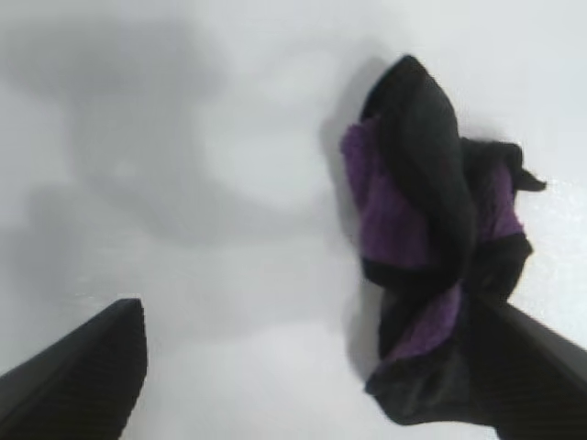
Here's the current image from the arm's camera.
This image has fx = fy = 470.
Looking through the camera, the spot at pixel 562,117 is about 174 mm away.
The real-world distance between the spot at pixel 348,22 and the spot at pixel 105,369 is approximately 141 mm.
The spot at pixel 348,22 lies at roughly 175 mm from the camera.
